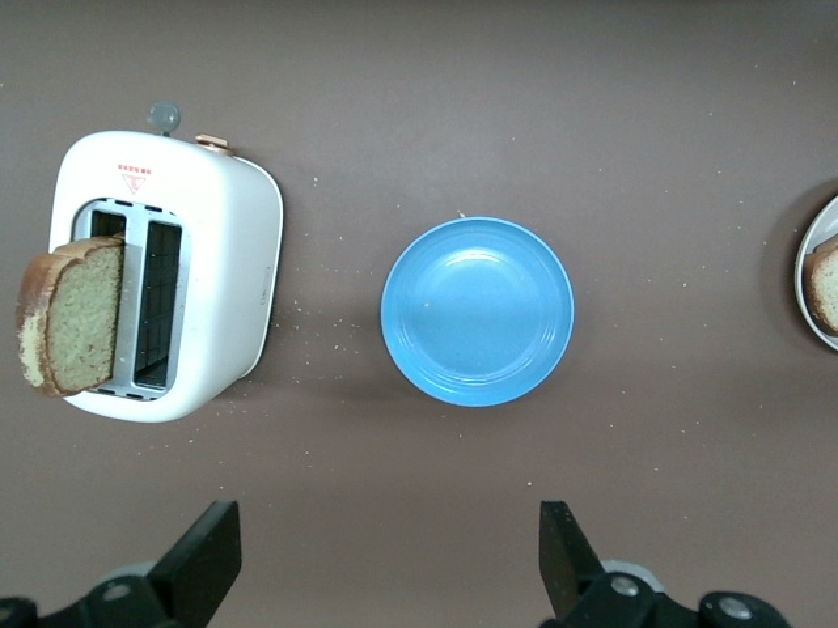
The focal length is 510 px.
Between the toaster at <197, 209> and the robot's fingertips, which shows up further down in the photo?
The robot's fingertips
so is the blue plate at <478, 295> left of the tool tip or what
No
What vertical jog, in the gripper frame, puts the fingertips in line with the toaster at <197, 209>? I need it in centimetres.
Up 12.4 centimetres
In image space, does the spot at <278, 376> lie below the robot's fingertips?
No
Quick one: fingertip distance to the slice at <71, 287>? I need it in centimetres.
28.4 centimetres
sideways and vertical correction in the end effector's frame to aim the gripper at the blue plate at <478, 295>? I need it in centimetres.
Right 6.7 centimetres, then up 5.5 centimetres
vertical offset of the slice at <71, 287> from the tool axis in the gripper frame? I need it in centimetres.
Up 6.9 centimetres
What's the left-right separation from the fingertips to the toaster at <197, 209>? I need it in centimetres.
Left 15.5 centimetres
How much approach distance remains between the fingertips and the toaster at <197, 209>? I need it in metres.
0.215 metres
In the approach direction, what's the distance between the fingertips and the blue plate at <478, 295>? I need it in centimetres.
37.7 centimetres
